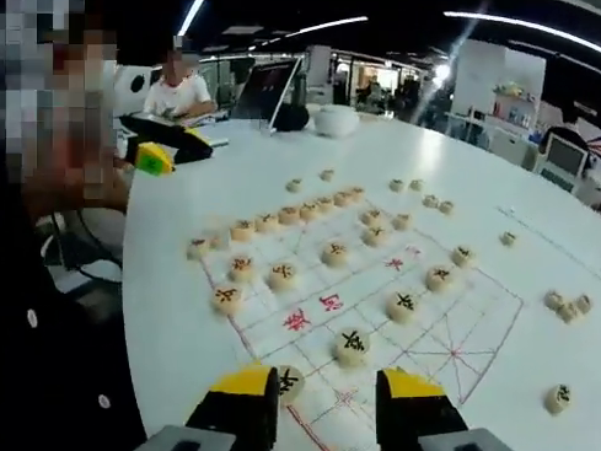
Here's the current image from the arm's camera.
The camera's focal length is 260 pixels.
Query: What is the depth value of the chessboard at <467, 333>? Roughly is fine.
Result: Its depth is about 0.17 m.
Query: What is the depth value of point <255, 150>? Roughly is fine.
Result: Its depth is about 0.56 m.
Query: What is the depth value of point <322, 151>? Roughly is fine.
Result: Its depth is about 0.55 m.
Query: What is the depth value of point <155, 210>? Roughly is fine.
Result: Its depth is about 0.35 m.
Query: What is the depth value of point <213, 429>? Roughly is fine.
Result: Its depth is about 0.06 m.
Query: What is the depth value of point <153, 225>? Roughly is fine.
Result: Its depth is about 0.32 m.
